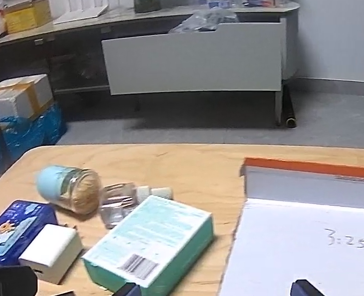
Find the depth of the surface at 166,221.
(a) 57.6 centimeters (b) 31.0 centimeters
(b) 31.0 centimeters
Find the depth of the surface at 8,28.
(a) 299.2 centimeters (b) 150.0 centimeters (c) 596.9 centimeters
(b) 150.0 centimeters
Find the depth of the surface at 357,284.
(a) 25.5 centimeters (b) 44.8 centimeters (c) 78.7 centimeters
(a) 25.5 centimeters
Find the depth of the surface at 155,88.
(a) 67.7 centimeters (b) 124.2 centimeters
(b) 124.2 centimeters
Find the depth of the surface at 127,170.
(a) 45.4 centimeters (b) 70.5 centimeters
(a) 45.4 centimeters
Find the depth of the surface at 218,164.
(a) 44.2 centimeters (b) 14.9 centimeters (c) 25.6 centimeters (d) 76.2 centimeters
(a) 44.2 centimeters
